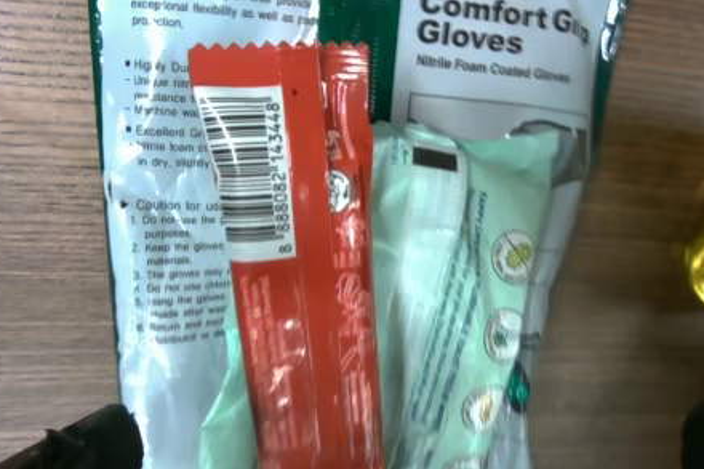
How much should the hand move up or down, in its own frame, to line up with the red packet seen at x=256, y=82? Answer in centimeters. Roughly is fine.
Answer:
6 centimeters up
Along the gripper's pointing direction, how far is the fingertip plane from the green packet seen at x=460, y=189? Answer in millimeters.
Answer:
roughly 41 millimeters
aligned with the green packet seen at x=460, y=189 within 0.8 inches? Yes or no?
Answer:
no
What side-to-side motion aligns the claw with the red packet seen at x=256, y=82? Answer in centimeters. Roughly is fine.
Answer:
3 centimeters left
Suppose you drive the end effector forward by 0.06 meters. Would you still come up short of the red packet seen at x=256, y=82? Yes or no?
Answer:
no
